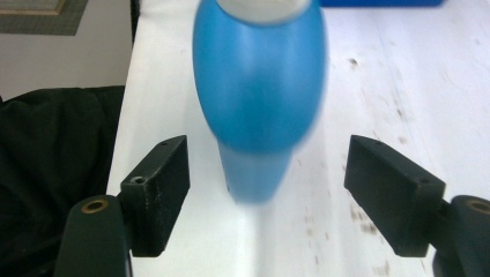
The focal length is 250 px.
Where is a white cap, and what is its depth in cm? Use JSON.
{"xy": [259, 12], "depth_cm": 7.4}
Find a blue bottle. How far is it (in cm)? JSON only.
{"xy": [259, 46], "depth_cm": 7.8}
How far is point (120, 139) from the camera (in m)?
0.25
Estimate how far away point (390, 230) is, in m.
0.08
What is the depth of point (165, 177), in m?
0.08
